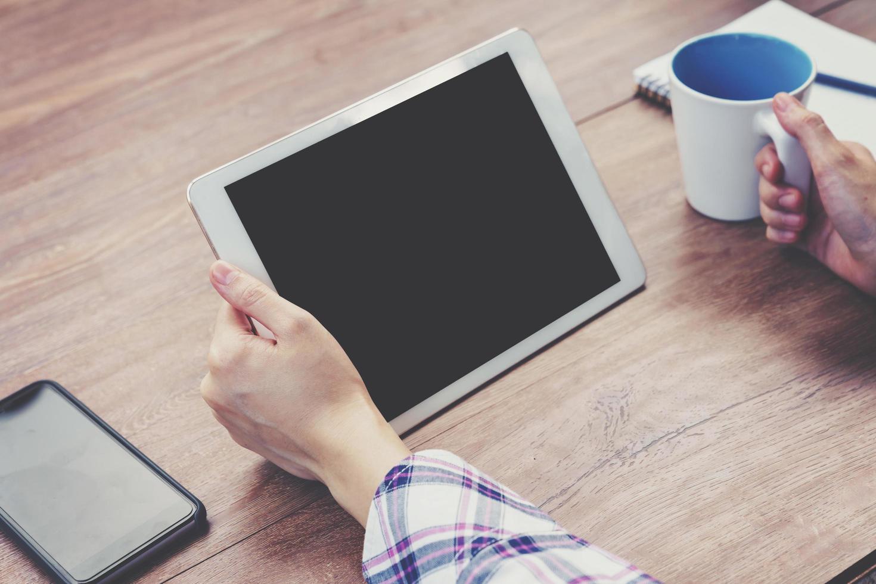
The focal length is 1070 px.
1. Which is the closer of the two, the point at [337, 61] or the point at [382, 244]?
point at [382, 244]
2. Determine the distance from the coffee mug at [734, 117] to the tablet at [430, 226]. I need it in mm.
169
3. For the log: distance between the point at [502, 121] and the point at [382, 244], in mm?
95
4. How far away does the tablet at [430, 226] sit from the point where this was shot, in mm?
546
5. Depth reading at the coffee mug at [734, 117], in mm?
558
